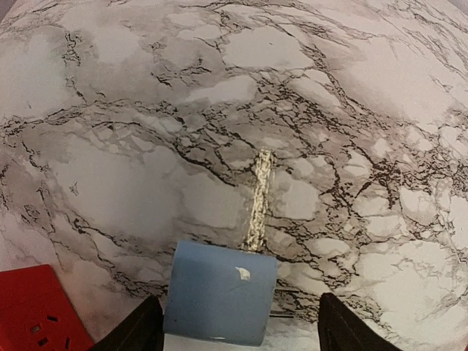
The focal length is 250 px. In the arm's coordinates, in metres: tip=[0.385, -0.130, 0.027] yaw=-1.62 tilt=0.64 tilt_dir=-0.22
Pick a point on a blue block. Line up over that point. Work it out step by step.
Blue block: at (221, 288)
Spot straight below the gripper: (240, 309)
Gap right in the picture ~ -0.008 m
Gap up in the picture ~ 0.012 m
Picture right, in the arm's axes = (cos(yaw), sin(yaw)) = (cos(-1.62), sin(-1.62)) = (-0.049, -0.999)
Picture up, in the arm's axes = (-sin(yaw), cos(yaw)) = (0.999, -0.049)
Move = gap right * picture right + gap up * picture up = -0.008 * (-0.049, -0.999) + 0.012 * (0.999, -0.049) = (0.012, 0.007) m
Target = tip + move = (0.385, -0.130) + (0.012, 0.007) = (0.397, -0.123) m
Length of the move = sqrt(0.012**2 + 0.007**2) = 0.014 m
Lined up before moving (within 0.02 m)? 0.014 < 0.02, so yes
